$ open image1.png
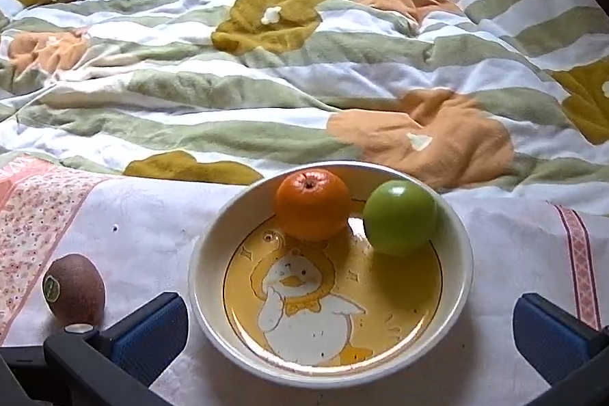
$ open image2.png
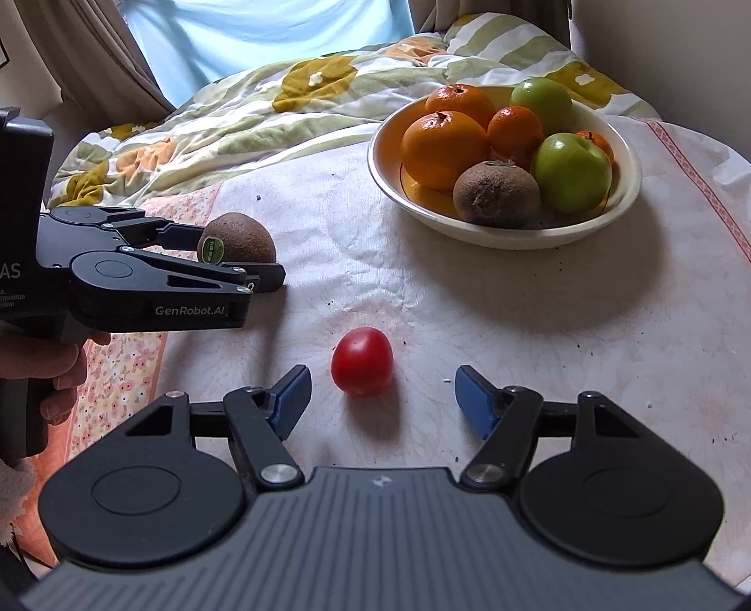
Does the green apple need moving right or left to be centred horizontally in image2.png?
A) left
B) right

A)

